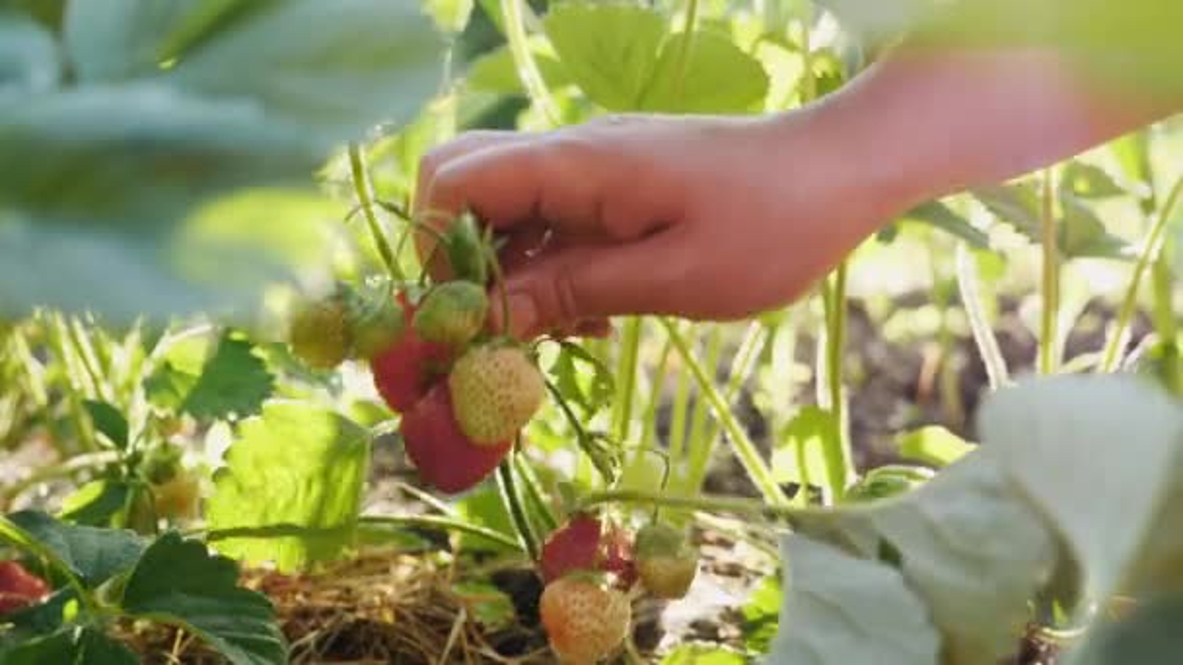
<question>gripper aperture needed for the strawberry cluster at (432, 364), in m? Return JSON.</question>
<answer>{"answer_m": 0.061}</answer>
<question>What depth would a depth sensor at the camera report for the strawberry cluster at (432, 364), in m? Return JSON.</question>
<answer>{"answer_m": 0.788}</answer>
